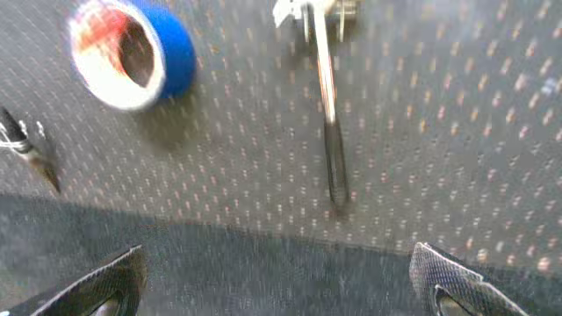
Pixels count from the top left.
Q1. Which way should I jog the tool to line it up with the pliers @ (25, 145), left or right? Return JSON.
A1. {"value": "left"}

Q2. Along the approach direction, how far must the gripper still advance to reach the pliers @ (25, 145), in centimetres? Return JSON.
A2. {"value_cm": 24.6}

